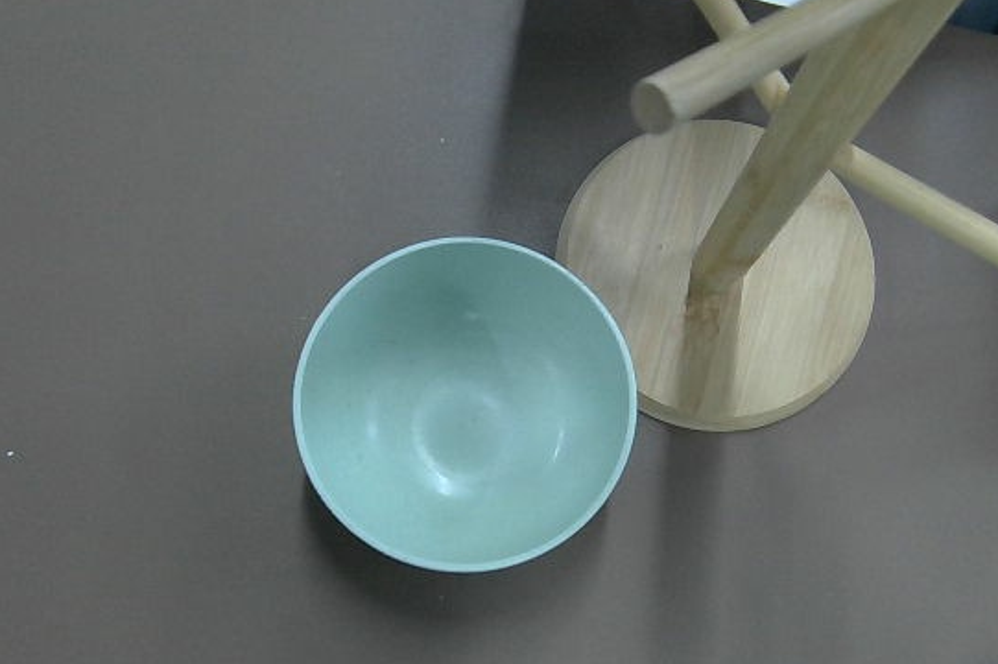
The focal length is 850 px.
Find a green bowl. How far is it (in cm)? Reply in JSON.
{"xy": [463, 403], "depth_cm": 38.1}
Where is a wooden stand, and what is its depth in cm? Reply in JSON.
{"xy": [736, 288], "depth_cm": 39.4}
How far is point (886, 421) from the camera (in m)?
0.398
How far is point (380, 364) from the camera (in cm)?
36.7
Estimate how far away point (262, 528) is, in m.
0.379
